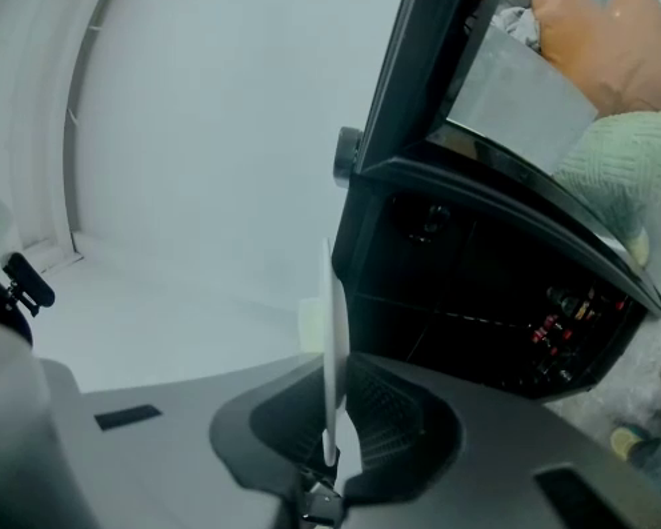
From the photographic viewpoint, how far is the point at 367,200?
0.163m

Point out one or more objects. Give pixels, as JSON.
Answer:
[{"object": "plate", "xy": [333, 325]}]

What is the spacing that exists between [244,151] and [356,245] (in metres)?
0.623

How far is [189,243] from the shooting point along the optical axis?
76.4cm

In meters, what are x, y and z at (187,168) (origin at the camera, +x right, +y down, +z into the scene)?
(-0.544, -0.351, 0.634)

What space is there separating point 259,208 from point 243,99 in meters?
0.372

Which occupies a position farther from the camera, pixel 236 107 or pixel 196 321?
pixel 196 321

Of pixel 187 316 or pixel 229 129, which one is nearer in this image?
pixel 229 129

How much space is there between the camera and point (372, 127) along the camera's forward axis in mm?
92

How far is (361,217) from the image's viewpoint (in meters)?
0.172

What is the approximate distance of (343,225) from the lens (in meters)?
0.180

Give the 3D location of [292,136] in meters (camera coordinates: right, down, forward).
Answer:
(-0.124, -0.394, 0.557)

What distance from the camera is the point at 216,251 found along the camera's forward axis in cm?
76.1

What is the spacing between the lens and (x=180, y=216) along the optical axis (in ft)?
2.357

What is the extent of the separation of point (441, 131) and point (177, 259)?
1041 millimetres

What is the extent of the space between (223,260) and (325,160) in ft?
1.815

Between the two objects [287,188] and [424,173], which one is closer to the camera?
[424,173]

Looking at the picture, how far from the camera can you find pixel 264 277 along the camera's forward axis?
30.80 inches
